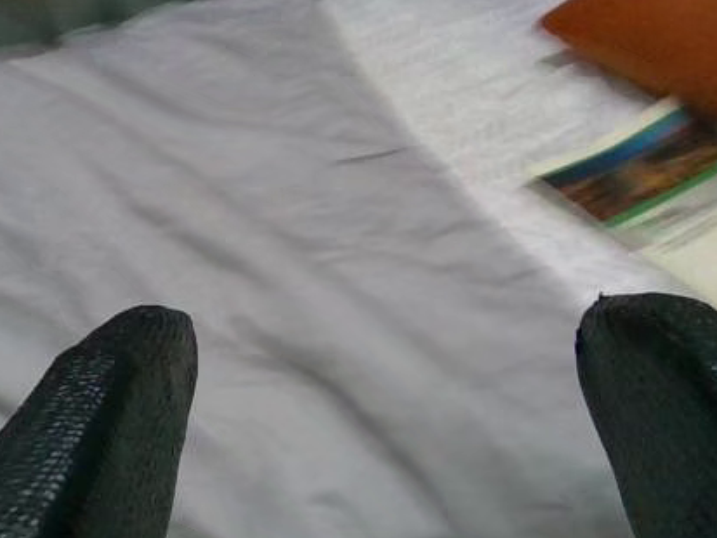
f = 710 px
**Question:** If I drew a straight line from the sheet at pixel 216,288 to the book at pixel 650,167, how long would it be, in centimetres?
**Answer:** 41.4

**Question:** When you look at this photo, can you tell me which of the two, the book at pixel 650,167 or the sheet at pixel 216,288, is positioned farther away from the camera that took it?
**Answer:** book

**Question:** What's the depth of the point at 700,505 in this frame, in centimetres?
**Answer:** 7.1

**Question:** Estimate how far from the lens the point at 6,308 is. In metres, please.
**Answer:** 0.562

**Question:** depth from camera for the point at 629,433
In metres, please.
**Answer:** 0.087

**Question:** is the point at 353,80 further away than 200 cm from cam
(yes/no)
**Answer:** No

